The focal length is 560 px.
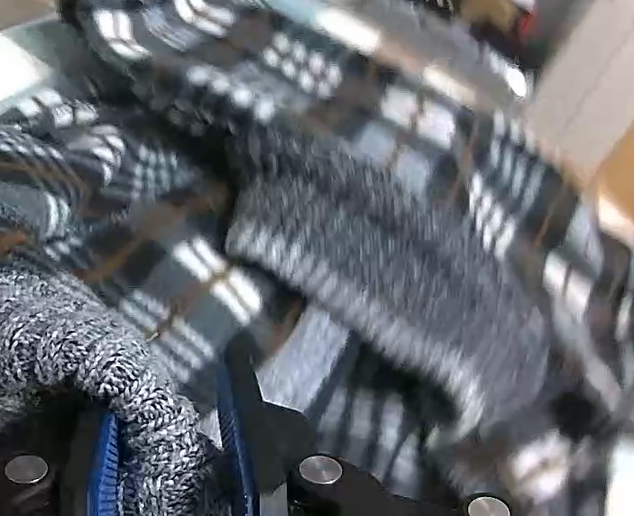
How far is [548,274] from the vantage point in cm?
35.3

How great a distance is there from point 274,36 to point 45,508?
1.106 feet

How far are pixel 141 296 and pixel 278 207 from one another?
7.8cm

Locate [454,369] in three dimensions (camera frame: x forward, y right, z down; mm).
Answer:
(239, 62, 49)

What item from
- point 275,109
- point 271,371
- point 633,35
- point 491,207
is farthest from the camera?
point 633,35

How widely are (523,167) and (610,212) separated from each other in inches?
11.61

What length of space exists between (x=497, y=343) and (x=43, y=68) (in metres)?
0.314

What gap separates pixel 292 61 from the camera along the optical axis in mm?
335

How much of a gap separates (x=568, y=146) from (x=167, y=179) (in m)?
1.418

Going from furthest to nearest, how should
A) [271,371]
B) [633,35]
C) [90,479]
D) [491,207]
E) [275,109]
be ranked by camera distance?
[633,35]
[491,207]
[275,109]
[271,371]
[90,479]

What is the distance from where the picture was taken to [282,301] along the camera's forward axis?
24.4cm

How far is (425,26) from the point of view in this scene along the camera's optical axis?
116.7 cm

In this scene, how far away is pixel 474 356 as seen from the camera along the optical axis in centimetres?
24.4

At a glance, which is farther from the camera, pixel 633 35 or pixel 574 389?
pixel 633 35

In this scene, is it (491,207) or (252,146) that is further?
(491,207)

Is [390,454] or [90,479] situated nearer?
[90,479]

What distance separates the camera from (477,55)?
1163mm

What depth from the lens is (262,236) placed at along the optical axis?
253mm

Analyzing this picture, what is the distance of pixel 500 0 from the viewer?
4.056 feet

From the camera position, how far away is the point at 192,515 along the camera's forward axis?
0.086 meters

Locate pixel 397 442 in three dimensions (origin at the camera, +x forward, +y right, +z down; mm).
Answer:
(231, 38, 79)

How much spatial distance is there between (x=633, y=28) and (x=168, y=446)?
4.896 feet

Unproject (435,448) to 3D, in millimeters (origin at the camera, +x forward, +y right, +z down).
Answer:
(233, 55, 83)
